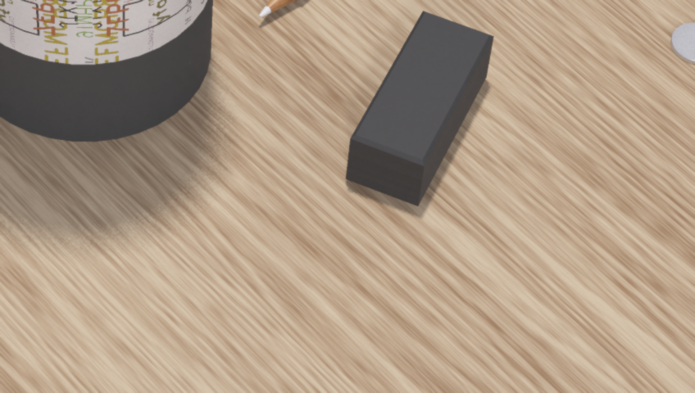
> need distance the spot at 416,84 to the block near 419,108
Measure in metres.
0.011 m
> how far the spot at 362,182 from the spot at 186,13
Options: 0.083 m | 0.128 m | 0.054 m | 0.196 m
0.083 m
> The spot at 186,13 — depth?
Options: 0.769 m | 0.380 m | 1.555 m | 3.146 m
0.769 m
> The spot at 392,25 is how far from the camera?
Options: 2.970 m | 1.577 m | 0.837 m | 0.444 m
0.837 m
